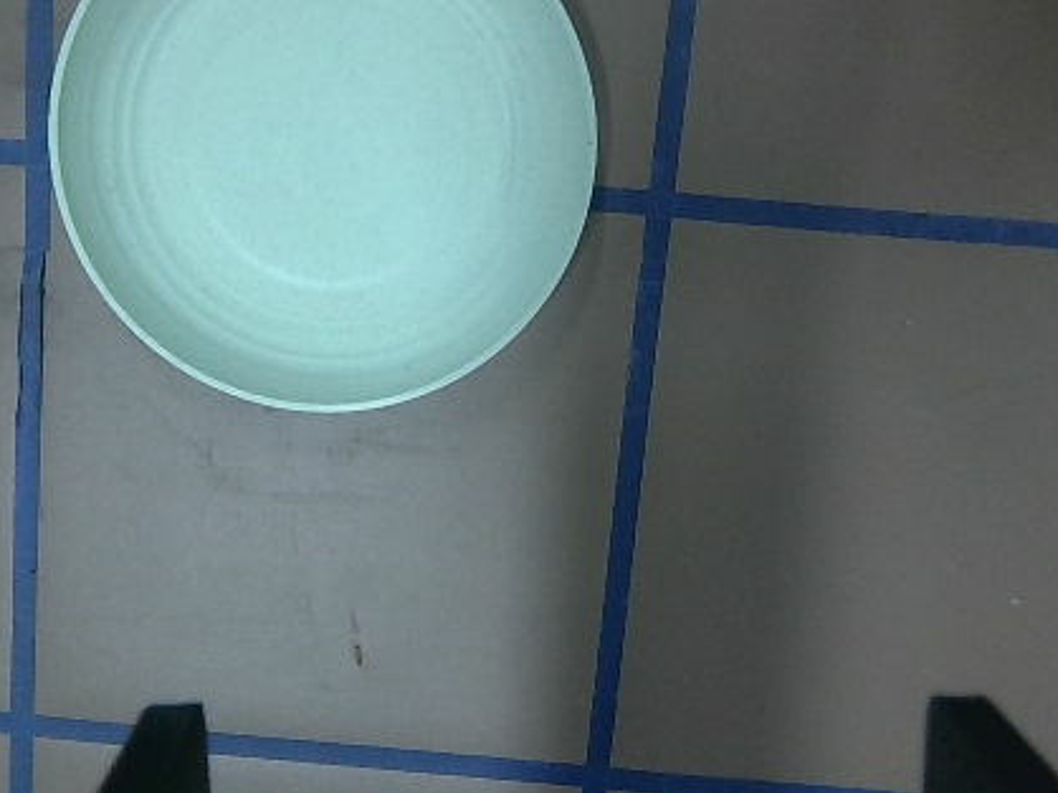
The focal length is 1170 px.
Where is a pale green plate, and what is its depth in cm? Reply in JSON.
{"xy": [325, 130], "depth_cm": 44.9}
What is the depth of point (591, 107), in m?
0.426
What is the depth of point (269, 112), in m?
0.448
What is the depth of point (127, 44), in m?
0.437
